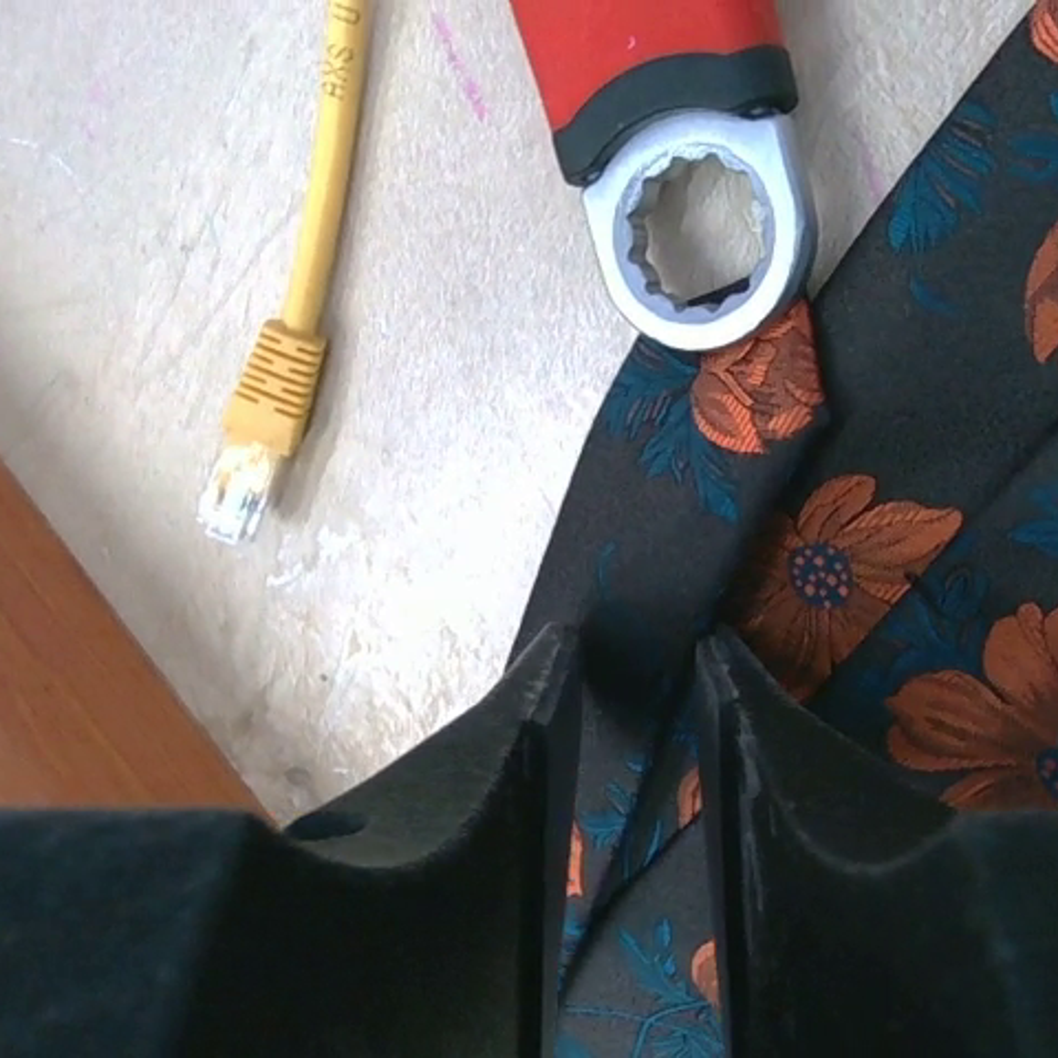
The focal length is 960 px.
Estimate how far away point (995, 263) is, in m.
0.12
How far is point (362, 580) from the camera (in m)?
0.18
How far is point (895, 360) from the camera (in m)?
0.12
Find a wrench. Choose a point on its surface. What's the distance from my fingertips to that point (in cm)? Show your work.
Where the fingertips would meet: at (635, 643), depth ≈ 15.0 cm
Wrench: at (664, 71), depth ≈ 11.8 cm
Ahead = object depth - fingertip depth = 11.8 - 15.0 = -3.2 cm
Right of the fingertips ≈ 0.4 cm
Down from the fingertips ≈ -7.4 cm
Total distance = √(ahead² + right² + down²) = √((-3.2)² + 0.4² + (-7.4)²) = 8.1 cm
